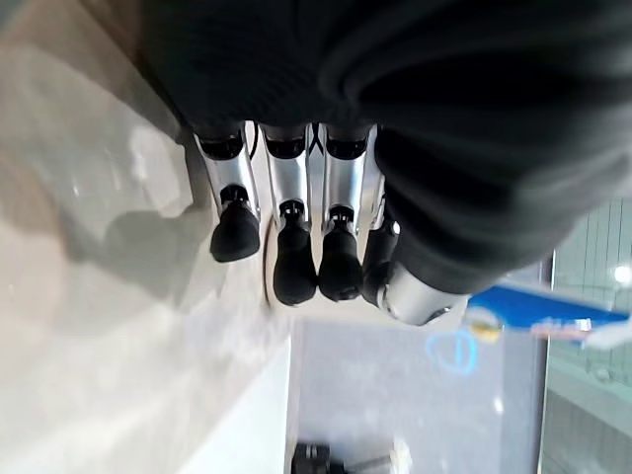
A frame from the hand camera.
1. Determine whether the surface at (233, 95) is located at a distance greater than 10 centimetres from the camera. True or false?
False
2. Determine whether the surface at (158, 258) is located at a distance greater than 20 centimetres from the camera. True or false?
False
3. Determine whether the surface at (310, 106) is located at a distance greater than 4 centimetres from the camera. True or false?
True
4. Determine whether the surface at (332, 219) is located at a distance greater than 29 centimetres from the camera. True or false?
False
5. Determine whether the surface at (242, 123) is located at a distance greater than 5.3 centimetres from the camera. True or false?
True
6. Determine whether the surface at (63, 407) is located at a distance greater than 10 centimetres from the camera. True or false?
False
